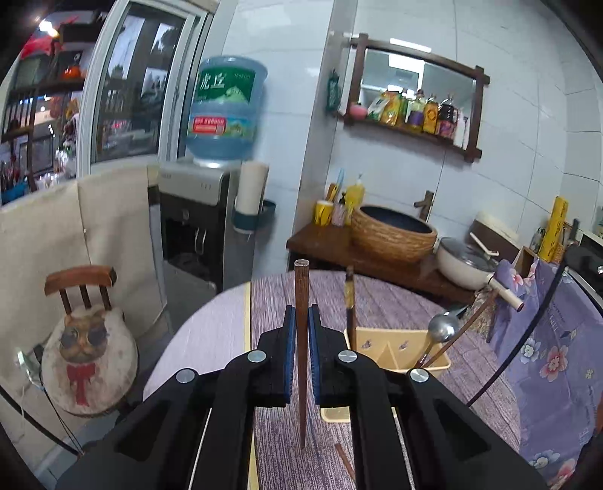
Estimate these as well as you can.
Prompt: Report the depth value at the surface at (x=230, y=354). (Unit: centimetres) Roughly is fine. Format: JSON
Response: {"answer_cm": 37}

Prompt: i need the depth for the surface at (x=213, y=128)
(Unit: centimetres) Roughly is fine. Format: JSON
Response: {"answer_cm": 63}

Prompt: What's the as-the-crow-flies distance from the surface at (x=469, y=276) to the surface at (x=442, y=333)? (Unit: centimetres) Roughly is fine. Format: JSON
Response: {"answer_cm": 60}

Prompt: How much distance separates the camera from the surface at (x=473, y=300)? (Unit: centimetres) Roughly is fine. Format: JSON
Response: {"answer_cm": 71}

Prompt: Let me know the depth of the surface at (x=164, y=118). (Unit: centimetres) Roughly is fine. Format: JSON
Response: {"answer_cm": 68}

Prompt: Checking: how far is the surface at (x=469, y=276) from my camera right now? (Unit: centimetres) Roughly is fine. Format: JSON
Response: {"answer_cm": 69}

